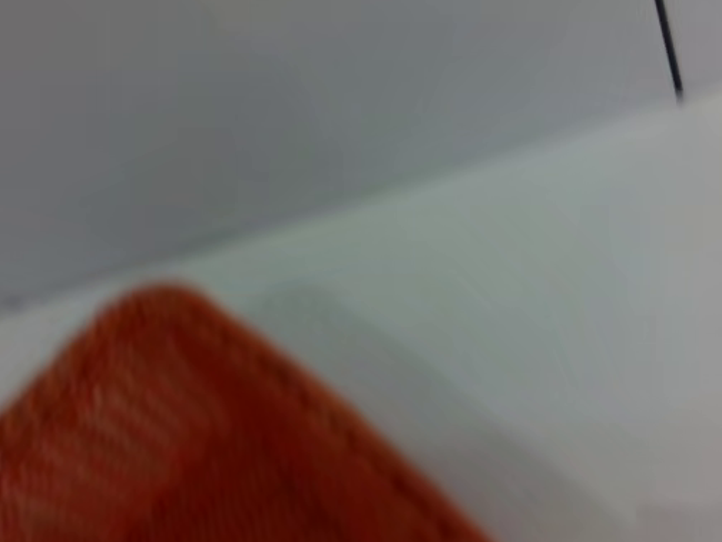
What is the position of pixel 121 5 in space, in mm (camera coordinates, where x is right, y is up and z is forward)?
(-90, 100, 330)

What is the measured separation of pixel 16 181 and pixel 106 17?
129 mm

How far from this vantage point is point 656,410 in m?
0.332

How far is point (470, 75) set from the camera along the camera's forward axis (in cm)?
37.7

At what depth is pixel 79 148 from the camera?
0.406 m

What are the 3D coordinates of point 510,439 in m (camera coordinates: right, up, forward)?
(0.061, -0.069, 0.352)

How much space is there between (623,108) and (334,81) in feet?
0.437

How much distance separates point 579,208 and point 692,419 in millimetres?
107

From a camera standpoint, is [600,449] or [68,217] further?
[68,217]

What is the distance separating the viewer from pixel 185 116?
0.390m

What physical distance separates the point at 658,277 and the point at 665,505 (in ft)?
0.302

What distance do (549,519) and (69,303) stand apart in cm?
33.3

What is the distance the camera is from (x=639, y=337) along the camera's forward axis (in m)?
0.348

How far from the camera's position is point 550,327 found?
14.41 inches

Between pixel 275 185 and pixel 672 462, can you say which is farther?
pixel 275 185

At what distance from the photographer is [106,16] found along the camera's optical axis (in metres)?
0.334

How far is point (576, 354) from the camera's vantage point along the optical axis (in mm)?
356

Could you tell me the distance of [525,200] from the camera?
400mm

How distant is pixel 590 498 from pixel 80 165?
0.274 metres

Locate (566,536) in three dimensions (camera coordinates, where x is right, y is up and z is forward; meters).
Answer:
(0.077, -0.100, 0.327)

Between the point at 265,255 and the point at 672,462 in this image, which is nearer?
the point at 672,462
